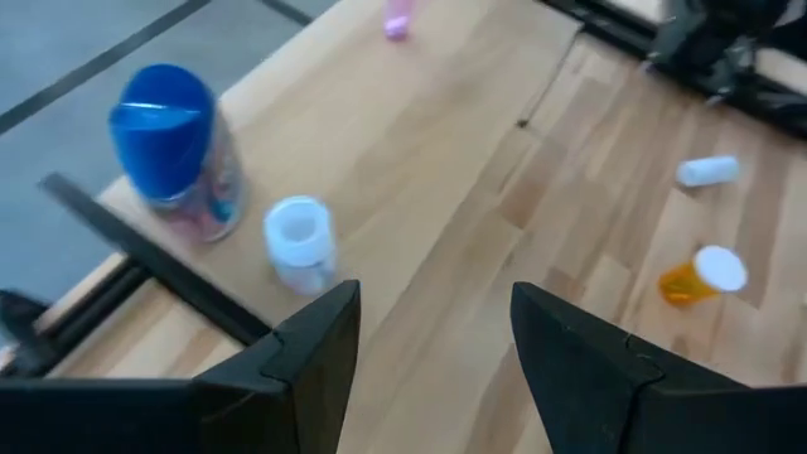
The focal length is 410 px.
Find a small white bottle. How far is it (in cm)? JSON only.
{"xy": [298, 232], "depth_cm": 20.5}
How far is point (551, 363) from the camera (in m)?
0.084
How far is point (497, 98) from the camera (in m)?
0.340
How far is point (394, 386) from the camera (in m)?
0.372
